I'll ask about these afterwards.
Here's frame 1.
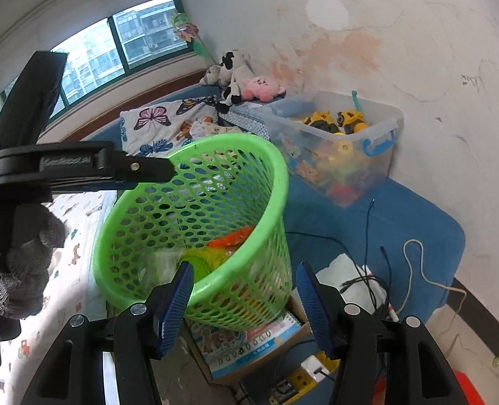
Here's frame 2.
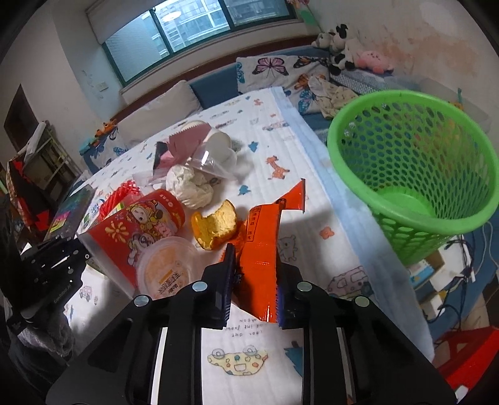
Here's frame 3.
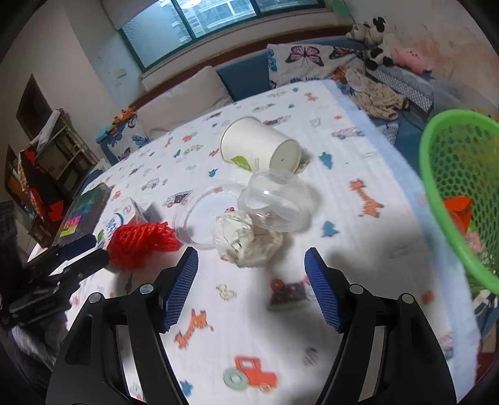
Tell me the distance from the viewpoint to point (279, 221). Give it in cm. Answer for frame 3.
approx. 15.6 centimetres
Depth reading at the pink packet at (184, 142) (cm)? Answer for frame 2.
approx. 20.2 centimetres
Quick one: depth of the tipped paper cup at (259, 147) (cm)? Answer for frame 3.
approx. 20.3 centimetres
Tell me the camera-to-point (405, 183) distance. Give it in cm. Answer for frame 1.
approx. 63.2 centimetres
